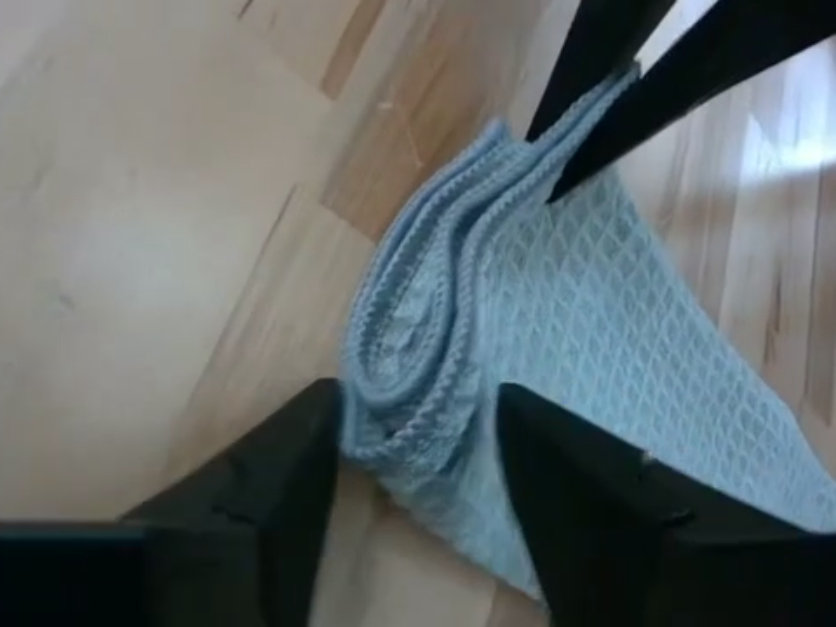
Is the cloth near (526, 293) positioned less than 21 millimetres from the arm's fingertips?
1: Yes
2: No
2

